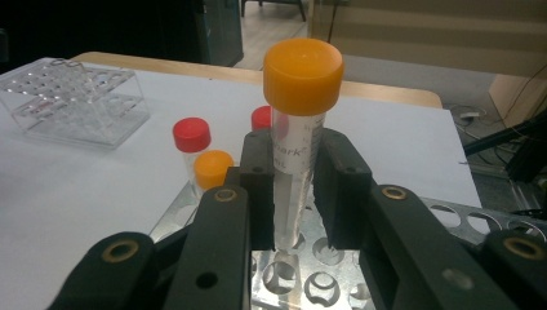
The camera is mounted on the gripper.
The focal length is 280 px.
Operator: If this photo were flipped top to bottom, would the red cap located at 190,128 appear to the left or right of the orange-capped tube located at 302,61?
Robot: left
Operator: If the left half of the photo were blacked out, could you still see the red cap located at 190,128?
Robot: no
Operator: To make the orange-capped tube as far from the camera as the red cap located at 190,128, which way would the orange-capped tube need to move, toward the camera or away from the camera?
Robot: away from the camera
